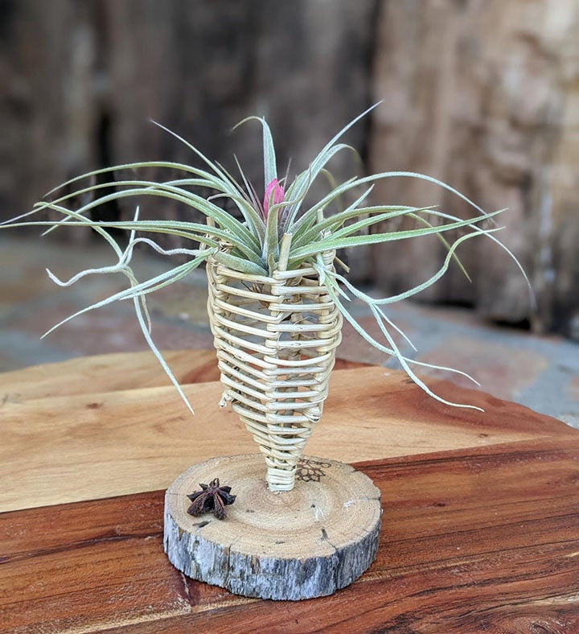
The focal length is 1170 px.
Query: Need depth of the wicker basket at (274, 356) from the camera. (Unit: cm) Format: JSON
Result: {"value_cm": 54.5}
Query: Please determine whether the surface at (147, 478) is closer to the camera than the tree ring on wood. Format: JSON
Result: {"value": false}
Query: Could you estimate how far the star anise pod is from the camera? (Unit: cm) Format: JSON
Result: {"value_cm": 56.6}
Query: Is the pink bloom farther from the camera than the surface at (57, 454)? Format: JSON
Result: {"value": false}
